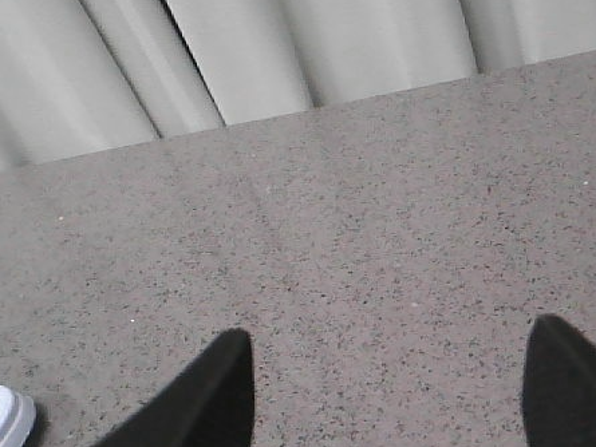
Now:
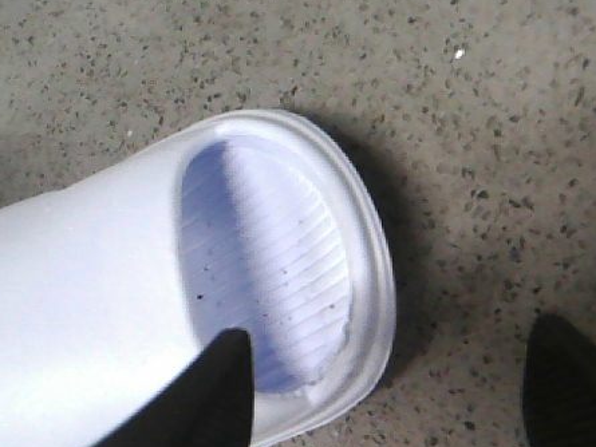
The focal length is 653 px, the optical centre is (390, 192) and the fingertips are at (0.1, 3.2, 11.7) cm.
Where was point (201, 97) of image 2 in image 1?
[319, 443]
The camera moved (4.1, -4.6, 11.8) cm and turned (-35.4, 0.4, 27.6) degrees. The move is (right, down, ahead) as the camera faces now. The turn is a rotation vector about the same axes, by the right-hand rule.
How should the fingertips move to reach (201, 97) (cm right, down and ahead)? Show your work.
Same point in image 1: (319, 443)
Lens distortion: small
Corrected for the turn = (319, 443) rotated by (35.4, -0.4, -27.6) degrees = (341, 45)
Parallax in x = 341 - 201 = 140 px
Pixels from centre = 341 - 390 = -49 px
Depth = (focal length · move right - pixels from centre · move ahead) / parallax = (653 · 4.1 - (-49) · 11.8) / 140 = (2677.3 - (-578.2)) / 140 = 3255.5 / 140 = 23.3 cm
Right of the camera = (x - centre x) · depth / focal length = (201 - 390) · 23.3 / 653 = -6.7 cm
Down from the camera = (y - centre y) · depth / focal length = (97 - 192) · 23.3 / 653 = -3.4 cm
From the fingertips = (right, down, depth) - fingertips = (-6.7, -3.4, 23.3) - (0.1, 3.2, 11.7) = (-6.8, -6.6, 11.6) cm
Would closing now pinch that exact spot? no
